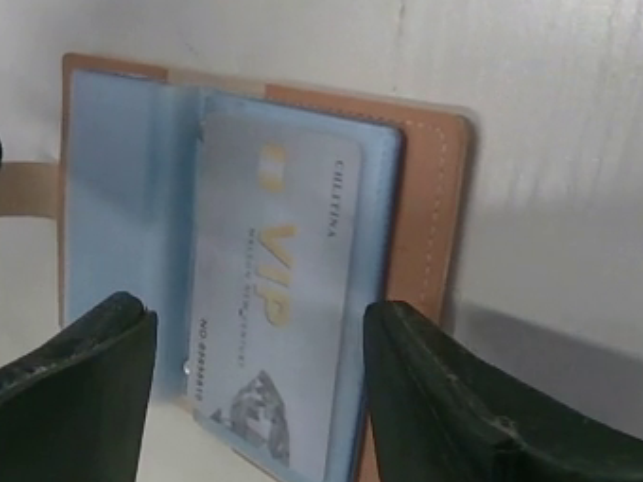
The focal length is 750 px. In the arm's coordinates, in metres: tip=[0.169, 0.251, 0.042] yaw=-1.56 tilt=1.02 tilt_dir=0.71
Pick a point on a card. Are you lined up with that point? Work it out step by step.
Card: at (286, 275)
Going straight down, the gripper lands at: (359, 287)
Error right in the picture ≈ -0.023 m
Error up in the picture ≈ -0.002 m
Picture right, in the arm's axes = (cos(yaw), sin(yaw)) = (cos(-1.56), sin(-1.56)) = (0.011, -1.000)
Picture up, in the arm's axes = (-sin(yaw), cos(yaw)) = (1.000, 0.011)
Move = error right · picture right + error up · picture up = -0.023 · (0.011, -1.000) + (-0.002) · (1.000, 0.011) = (-0.002, 0.023) m
Goal = tip + move = (0.169, 0.251) + (-0.002, 0.023) = (0.167, 0.274) m
Distance to move = √((-0.002)² + 0.023²) = 0.023 m
Lined up (within 0.02 m)? 0.023 ≥ 0.02, so no
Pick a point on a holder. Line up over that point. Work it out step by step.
Holder: at (112, 201)
Going straight down, the gripper lands at: (359, 287)
Error right in the picture ≈ -0.102 m
Error up in the picture ≈ 0.010 m
Picture right, in the arm's axes = (cos(yaw), sin(yaw)) = (cos(-1.56), sin(-1.56)) = (0.011, -1.000)
Picture up, in the arm's axes = (-sin(yaw), cos(yaw)) = (1.000, 0.011)
Move = error right · picture right + error up · picture up = -0.102 · (0.011, -1.000) + 0.010 · (1.000, 0.011) = (0.009, 0.102) m
Goal = tip + move = (0.169, 0.251) + (0.009, 0.102) = (0.178, 0.353) m
Distance to move = √(0.009² + 0.102²) = 0.102 m
Lined up to begin with (within 0.02 m)? 0.102 ≥ 0.02, so no
